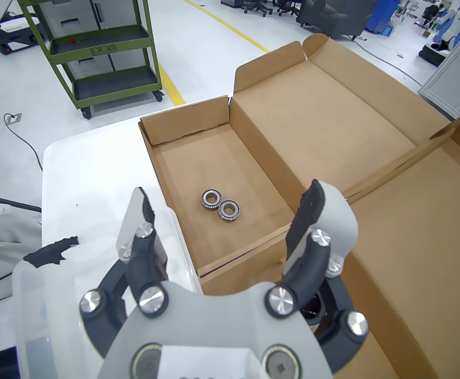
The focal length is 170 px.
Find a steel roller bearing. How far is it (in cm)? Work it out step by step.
Position in the image: (211, 197)
Edge pixels: (211, 189), (211, 209)
Size in the image = 209 - 189 = 20 px
Physical size ≈ 3.8 cm
Depth = focal length · physical size / size in the image = 170 · 3.8 / 20 = 32.3 cm
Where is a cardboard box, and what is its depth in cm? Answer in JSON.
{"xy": [328, 117], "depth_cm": 32.2}
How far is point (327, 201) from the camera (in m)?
0.086
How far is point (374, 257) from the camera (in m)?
0.213
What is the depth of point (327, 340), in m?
0.060
